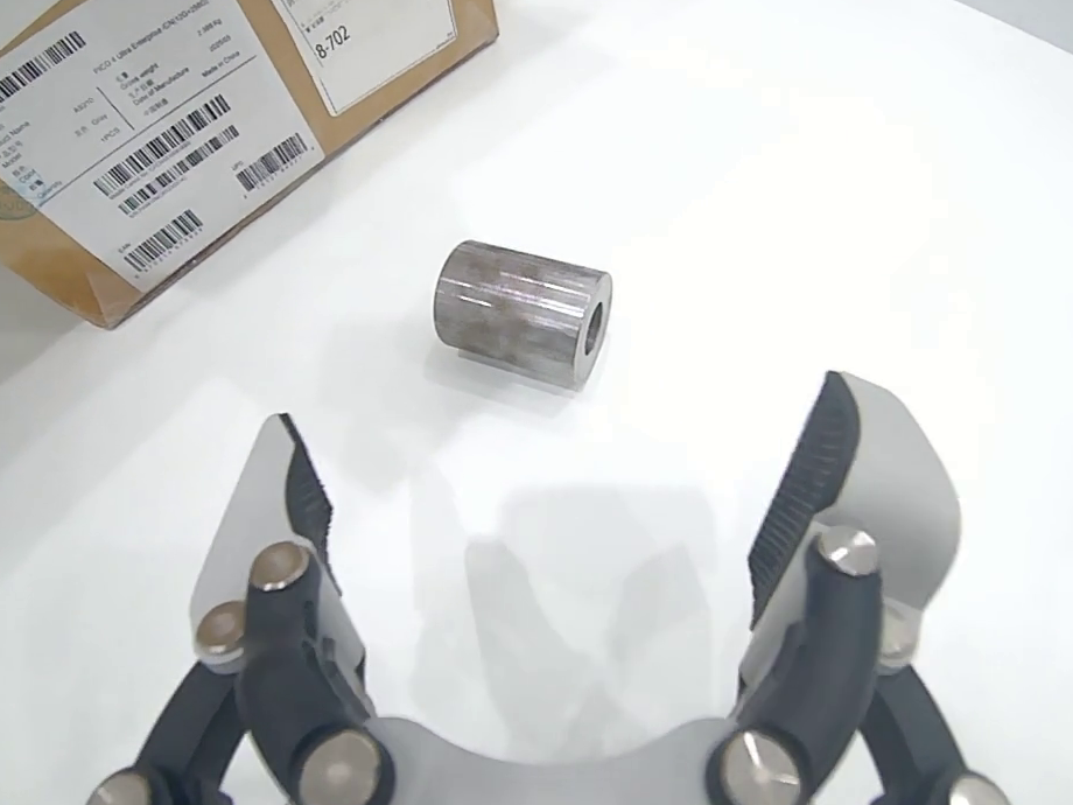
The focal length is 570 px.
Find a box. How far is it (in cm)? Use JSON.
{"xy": [139, 20], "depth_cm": 17.4}
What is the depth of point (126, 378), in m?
0.224
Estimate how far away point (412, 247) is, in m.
0.231
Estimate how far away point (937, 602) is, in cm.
15.7
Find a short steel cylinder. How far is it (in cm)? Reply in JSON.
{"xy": [526, 314], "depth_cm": 17.2}
